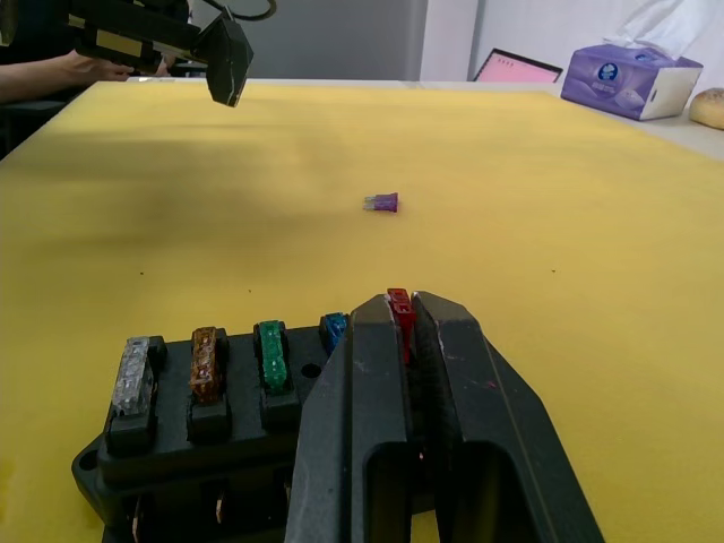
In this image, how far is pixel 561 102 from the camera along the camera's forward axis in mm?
475

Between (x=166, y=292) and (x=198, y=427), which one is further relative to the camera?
(x=166, y=292)

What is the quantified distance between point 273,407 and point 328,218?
13.8 centimetres

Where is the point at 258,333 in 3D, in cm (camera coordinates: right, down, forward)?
(-2.5, 1.5, 10.8)

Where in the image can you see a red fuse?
(398,306)

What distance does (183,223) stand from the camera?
203 millimetres

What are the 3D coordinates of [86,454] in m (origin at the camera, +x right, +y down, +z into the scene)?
(-0.062, 0.041, 0.099)

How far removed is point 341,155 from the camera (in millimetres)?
295

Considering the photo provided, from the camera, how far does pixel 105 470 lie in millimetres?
83

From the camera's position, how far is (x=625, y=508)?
103 mm

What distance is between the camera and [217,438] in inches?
3.47

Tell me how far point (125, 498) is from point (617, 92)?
631 mm

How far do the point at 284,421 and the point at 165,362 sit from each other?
0.034 m

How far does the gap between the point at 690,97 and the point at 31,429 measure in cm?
77.1

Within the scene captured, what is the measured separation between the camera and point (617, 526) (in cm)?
9.9

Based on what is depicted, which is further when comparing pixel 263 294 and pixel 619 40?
pixel 619 40

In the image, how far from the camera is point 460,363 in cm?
6.9

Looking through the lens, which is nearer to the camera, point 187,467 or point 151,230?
point 187,467
